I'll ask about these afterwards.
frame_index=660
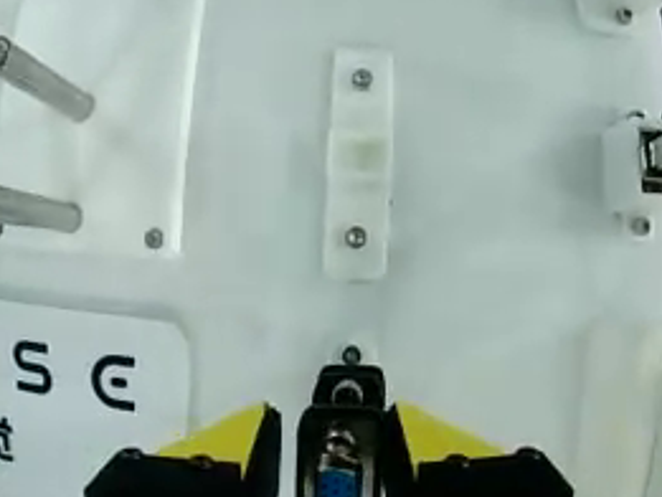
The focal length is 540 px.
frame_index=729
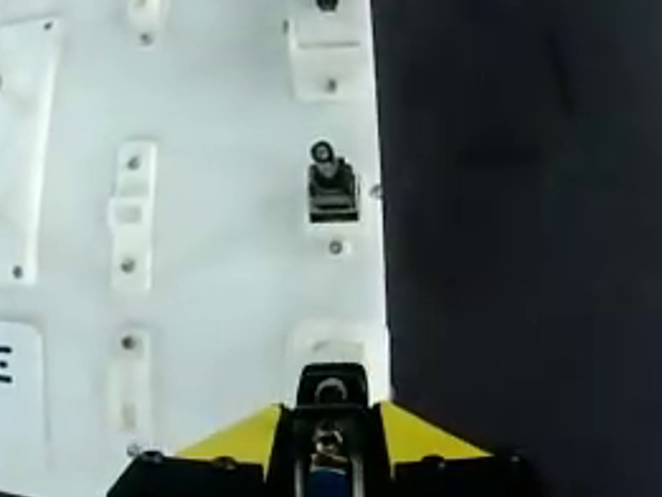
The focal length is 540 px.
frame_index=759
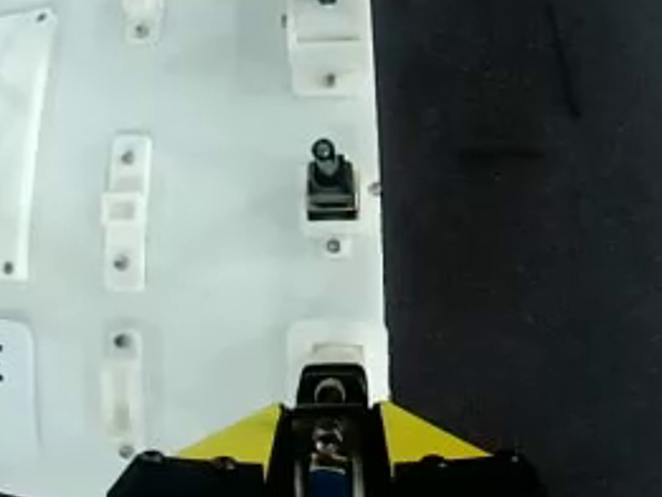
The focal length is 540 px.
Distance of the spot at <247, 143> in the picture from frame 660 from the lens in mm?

136 millimetres

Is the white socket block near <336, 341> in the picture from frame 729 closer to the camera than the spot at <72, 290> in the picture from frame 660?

No

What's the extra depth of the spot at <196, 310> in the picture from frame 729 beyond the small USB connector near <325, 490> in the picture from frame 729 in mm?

105 millimetres

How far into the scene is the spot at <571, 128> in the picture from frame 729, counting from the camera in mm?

206 millimetres

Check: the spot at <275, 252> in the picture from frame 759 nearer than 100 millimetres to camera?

No

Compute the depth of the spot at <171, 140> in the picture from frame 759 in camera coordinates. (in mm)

196 millimetres

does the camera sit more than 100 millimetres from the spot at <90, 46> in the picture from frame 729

Yes

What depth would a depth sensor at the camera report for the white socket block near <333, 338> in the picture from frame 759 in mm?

188 millimetres

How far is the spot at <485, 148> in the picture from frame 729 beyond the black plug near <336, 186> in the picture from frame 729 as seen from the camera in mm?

31 millimetres

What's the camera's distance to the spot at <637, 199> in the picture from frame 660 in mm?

117 millimetres

